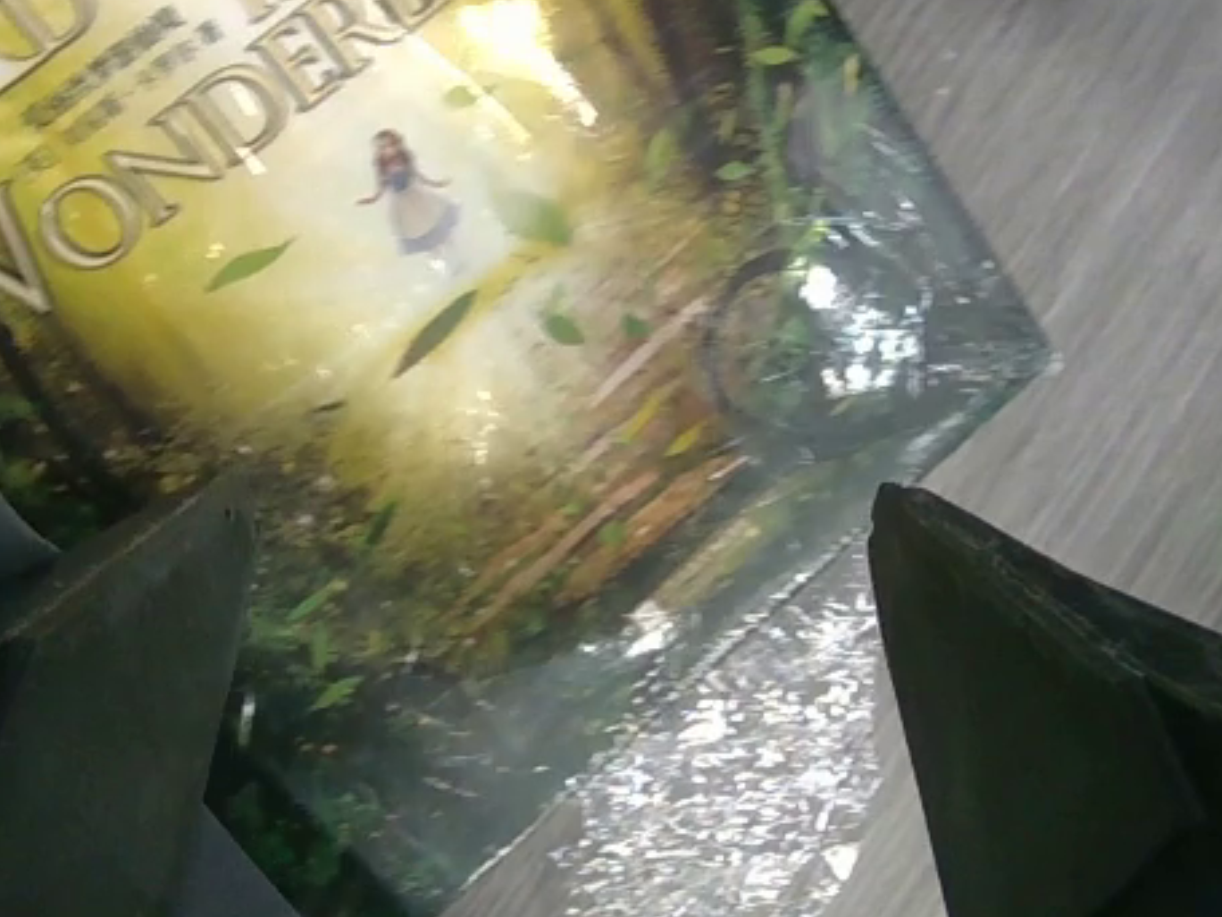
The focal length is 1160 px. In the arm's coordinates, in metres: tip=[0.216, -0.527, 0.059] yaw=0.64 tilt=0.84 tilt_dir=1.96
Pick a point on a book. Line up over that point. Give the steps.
Book: at (341, 162)
Where the gripper would land: (510, 487)
Gap right in the image: about -0.025 m
Gap up in the image: about 0.046 m
Image right, in the arm's axes = (cos(yaw), sin(yaw)) = (cos(0.64), sin(0.64)) = (0.802, 0.597)
Image up, in the arm's axes = (-sin(yaw), cos(yaw)) = (-0.597, 0.802)
Move = gap right * image right + gap up * image up = -0.025 * (0.802, 0.597) + 0.046 * (-0.597, 0.802) = (-0.048, 0.022) m
Goal = tip + move = (0.216, -0.527) + (-0.048, 0.022) = (0.168, -0.505) m
Length of the move = sqrt((-0.048)^2 + 0.022^2) = 0.053 m
Lined up to begin with (within 0.02 m)? 0.053 >= 0.02, so no
